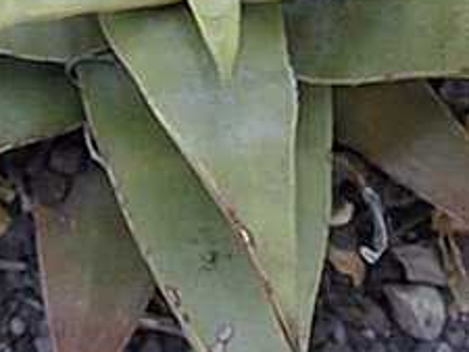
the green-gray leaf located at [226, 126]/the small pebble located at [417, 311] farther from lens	small pebble
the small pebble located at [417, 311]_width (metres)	0.03
